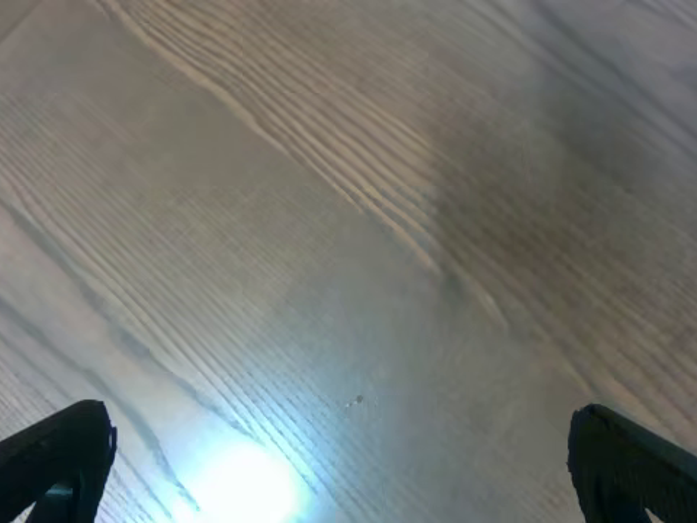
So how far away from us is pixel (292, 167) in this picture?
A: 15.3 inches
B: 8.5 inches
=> A
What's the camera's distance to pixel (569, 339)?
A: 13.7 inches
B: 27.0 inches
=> A
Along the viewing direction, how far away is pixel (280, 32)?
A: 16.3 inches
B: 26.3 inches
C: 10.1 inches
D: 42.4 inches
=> A
